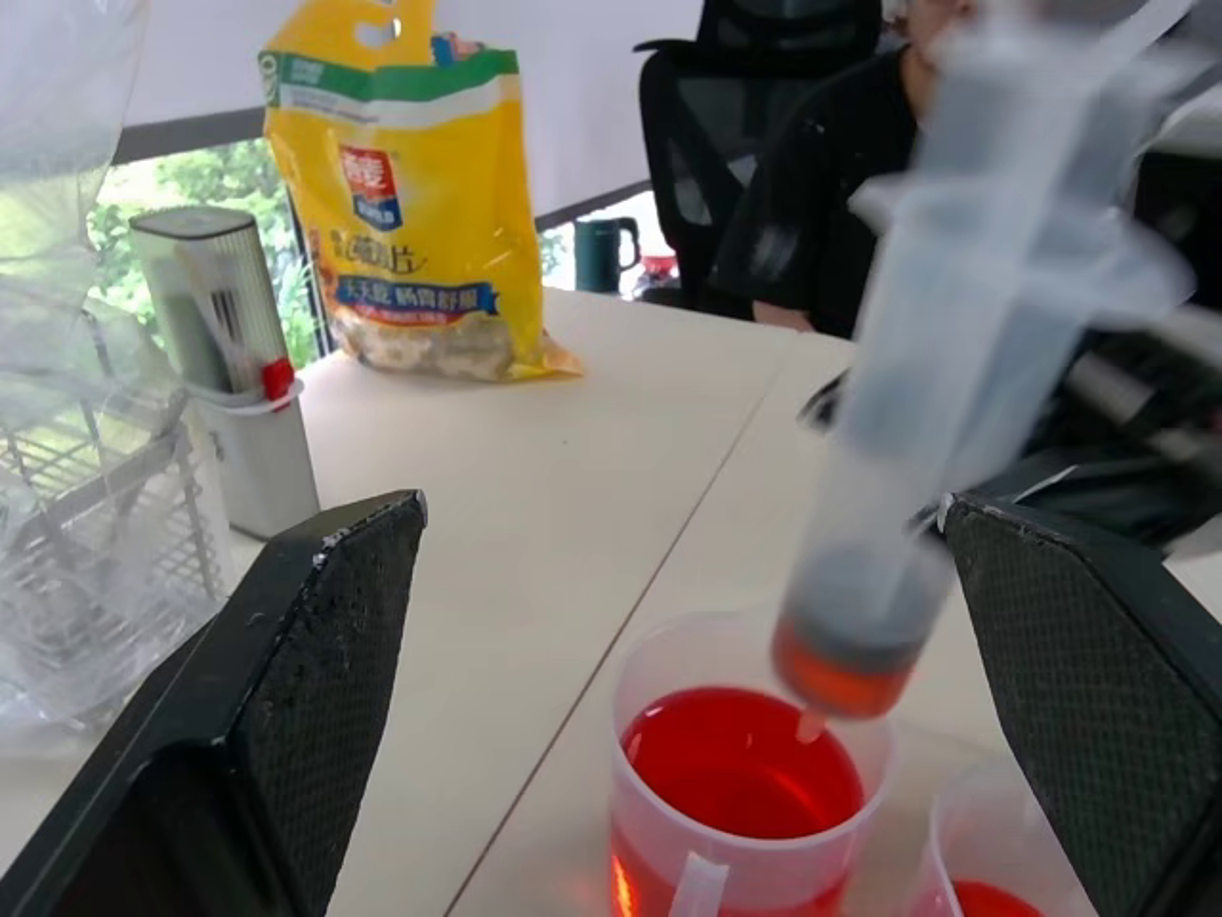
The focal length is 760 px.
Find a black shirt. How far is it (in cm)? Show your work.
Location: (795, 249)
Edges: (781, 306), (861, 65)
Apparent span = √((861 - 781)² + (306 - 65)²) = 254 px
True span ≈ 30.7 cm
Distance = focal length × true span / apparent span = 760 × 30.7 / 254 = 91.9 cm
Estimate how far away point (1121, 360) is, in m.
0.14
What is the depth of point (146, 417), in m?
0.28
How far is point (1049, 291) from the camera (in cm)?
11.9
